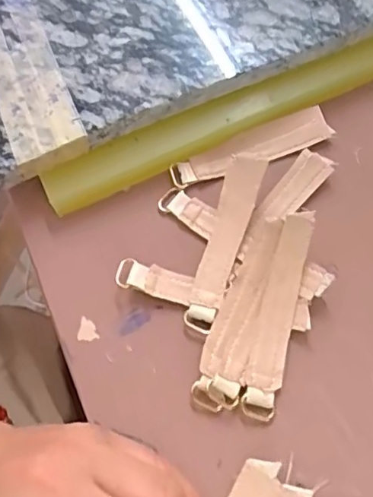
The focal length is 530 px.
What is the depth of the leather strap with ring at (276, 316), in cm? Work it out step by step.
Edges: (296, 213), (254, 419)
Real span: about 10.1 cm
Span in the image = sqrt((296 - 254)^2 + (419 - 213)^2) = 210 px
Depth = focal length * real span / span in the image = 530 * 10.1 / 210 = 25.5 cm
